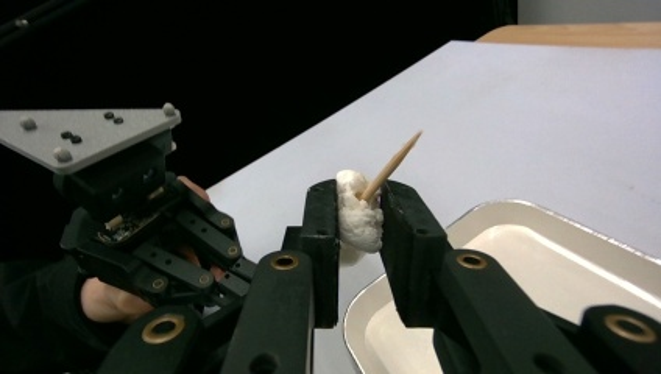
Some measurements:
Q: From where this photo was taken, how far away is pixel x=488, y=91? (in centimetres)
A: 38.0 cm
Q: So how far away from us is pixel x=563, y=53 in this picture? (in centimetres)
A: 37.5 cm
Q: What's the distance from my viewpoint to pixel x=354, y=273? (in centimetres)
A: 25.5 cm
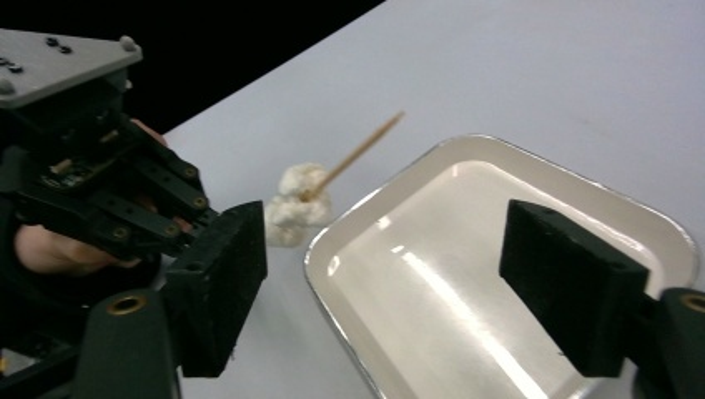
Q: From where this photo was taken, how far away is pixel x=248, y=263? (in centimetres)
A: 8.9 cm
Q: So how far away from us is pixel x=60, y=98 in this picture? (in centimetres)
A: 12.9 cm
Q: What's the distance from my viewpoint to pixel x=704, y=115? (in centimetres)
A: 21.6 cm
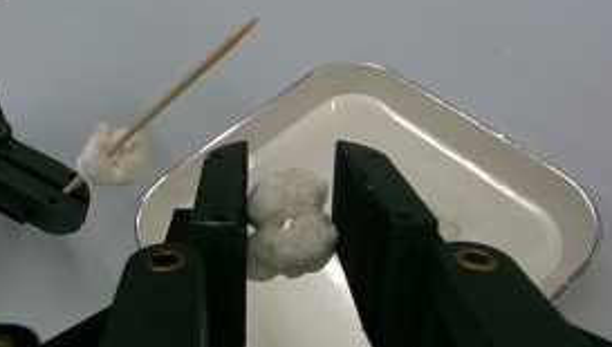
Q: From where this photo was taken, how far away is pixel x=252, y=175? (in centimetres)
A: 25.0 cm
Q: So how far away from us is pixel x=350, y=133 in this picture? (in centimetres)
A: 25.7 cm
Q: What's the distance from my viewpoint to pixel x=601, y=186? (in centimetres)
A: 22.0 cm
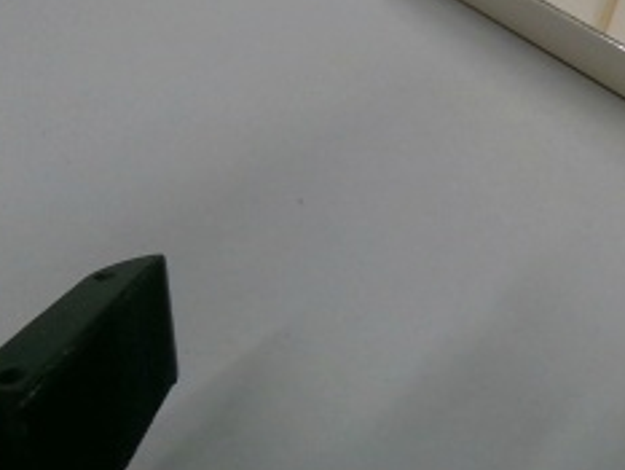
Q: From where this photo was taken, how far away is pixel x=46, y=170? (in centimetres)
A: 15.2 cm
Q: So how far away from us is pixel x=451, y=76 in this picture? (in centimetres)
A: 17.1 cm
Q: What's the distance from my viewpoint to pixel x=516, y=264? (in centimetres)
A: 13.2 cm
